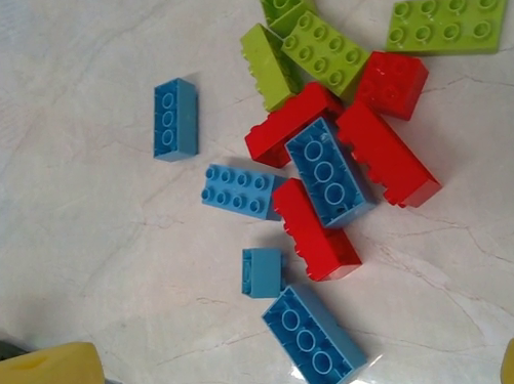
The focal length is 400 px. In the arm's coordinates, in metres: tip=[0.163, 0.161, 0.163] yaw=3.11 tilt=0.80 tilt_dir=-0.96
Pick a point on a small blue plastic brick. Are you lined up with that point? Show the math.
Small blue plastic brick: at (317, 345)
Spot straight below the gripper: (447, 307)
Offset right in the picture ~ -0.073 m
Offset up in the picture ~ -0.023 m
Picture right, in the arm's axes = (cos(yaw), sin(yaw)) = (cos(3.11), sin(3.11)) = (-1.000, 0.032)
Picture up, in the arm's axes = (-sin(yaw), cos(yaw)) = (-0.032, -1.000)
Move = offset right * picture right + offset up * picture up = -0.073 * (-1.000, 0.032) + (-0.023) * (-0.032, -1.000) = (0.074, 0.021) m
Goal = tip + move = (0.163, 0.161) + (0.074, 0.021) = (0.237, 0.182) m
Length of the move = sqrt(0.074**2 + 0.021**2) = 0.077 m
Lined up (within 0.02 m)? 0.077 >= 0.02, so no
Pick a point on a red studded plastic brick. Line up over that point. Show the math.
Red studded plastic brick: at (326, 249)
Spot straight below the gripper: (447, 307)
Offset right in the picture ~ -0.058 m
Offset up in the picture ~ 0.033 m
Picture right, in the arm's axes = (cos(yaw), sin(yaw)) = (cos(3.11), sin(3.11)) = (-1.000, 0.032)
Picture up, in the arm's axes = (-sin(yaw), cos(yaw)) = (-0.032, -1.000)
Move = offset right * picture right + offset up * picture up = -0.058 * (-1.000, 0.032) + 0.033 * (-0.032, -1.000) = (0.057, -0.035) m
Goal = tip + move = (0.163, 0.161) + (0.057, -0.035) = (0.220, 0.126) m
Length of the move = sqrt(0.057**2 + (-0.035)**2) = 0.067 m
Lined up before moving (within 0.02 m)? 0.067 >= 0.02, so no
